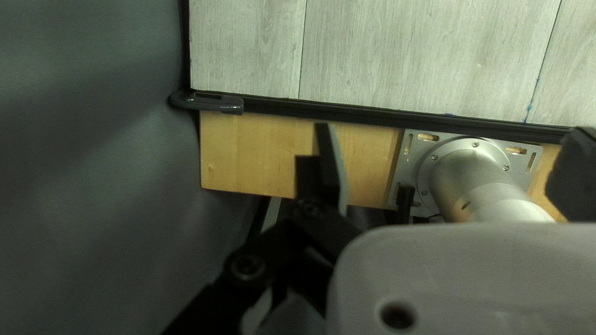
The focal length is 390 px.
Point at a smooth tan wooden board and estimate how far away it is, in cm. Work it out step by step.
Pixel: (431, 17)
Endpoints: (306, 13), (549, 34)
Span in the image = √((549 − 306)² + (34 − 13)²) = 244 px
Physical span ≈ 30.3 cm
Depth = focal length × physical span / span in the image = 390 × 30.3 / 244 = 48.4 cm
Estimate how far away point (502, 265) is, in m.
0.072
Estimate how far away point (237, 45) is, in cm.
52.8
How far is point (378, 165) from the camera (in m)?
0.563
